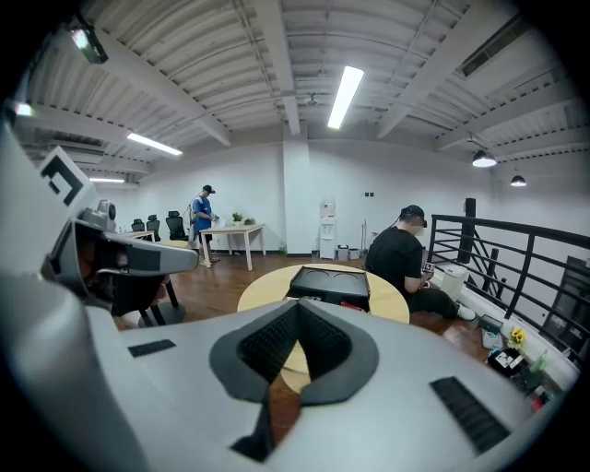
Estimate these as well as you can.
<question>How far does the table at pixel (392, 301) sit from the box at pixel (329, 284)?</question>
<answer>23 cm</answer>
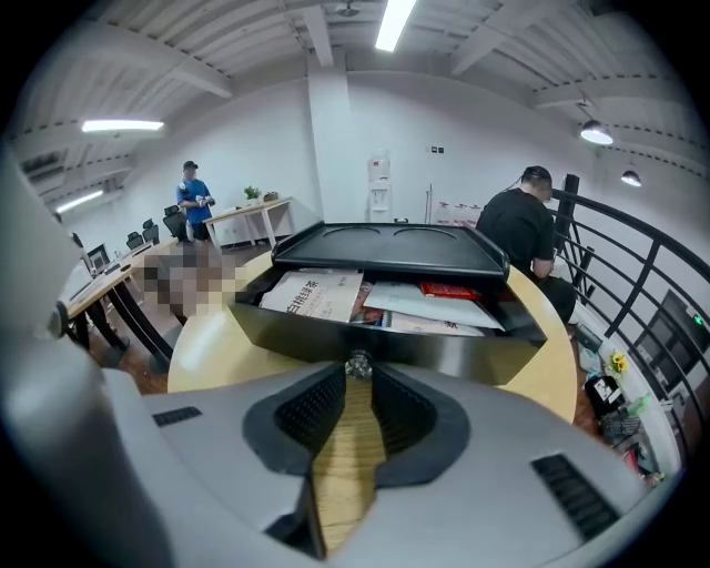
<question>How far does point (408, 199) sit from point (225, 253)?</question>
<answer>335 cm</answer>
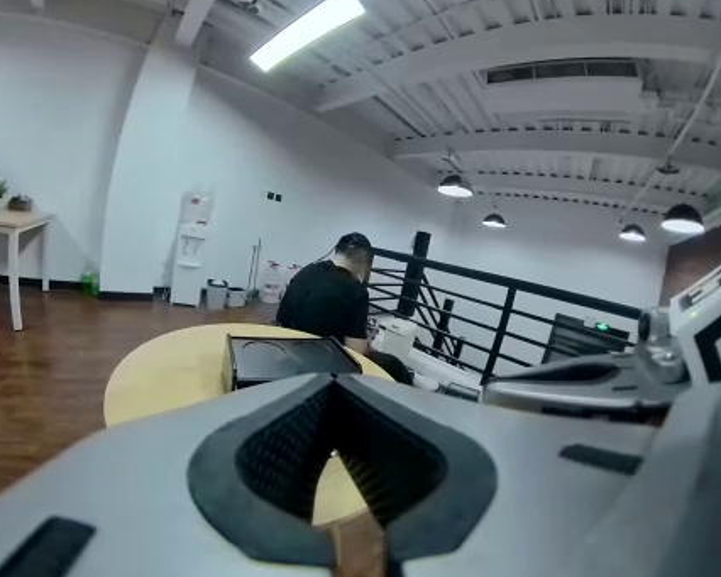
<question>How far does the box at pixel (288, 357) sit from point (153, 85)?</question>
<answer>287 cm</answer>
